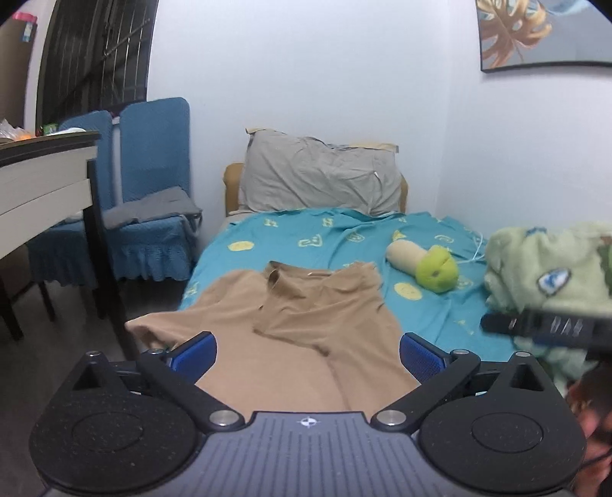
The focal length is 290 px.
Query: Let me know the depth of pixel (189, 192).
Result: Approx. 126 centimeters.
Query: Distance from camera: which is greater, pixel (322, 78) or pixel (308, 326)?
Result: Pixel (322, 78).
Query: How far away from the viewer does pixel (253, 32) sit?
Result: Approx. 100 centimeters.
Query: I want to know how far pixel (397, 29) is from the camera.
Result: Approx. 104 centimeters.
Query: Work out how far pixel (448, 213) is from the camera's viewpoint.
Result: Approx. 138 centimeters.
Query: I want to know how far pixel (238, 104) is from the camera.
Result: Approx. 115 centimeters.
